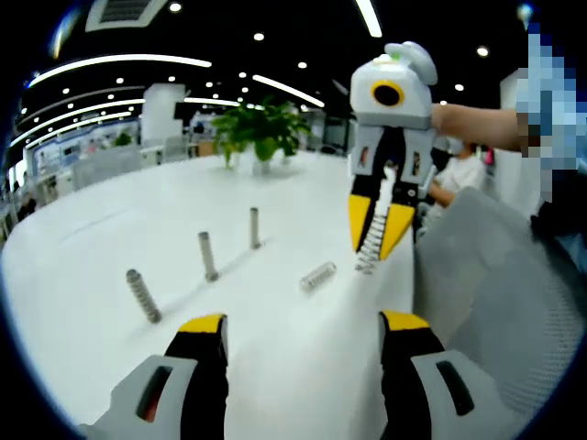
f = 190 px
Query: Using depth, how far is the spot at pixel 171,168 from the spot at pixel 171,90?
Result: 182.6 in
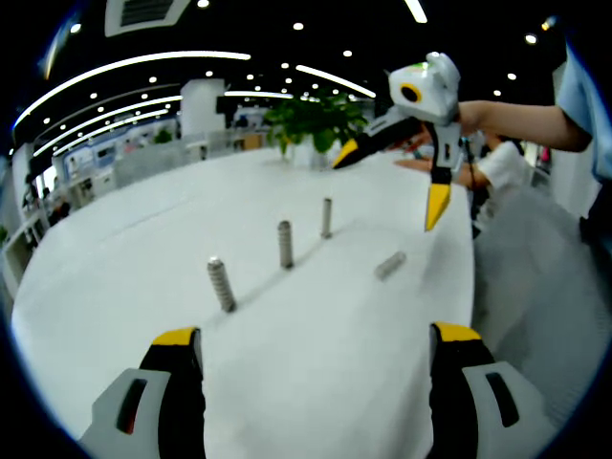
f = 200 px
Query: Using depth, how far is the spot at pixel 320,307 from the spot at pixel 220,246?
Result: 6.7 in
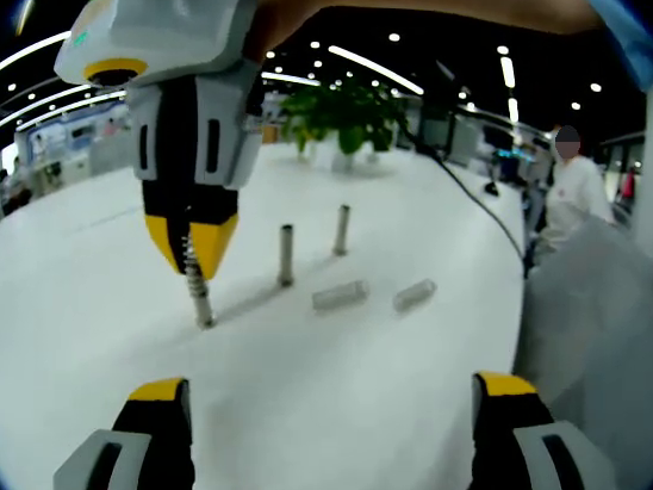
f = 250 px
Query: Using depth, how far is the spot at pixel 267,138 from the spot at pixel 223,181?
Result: 162.1 in
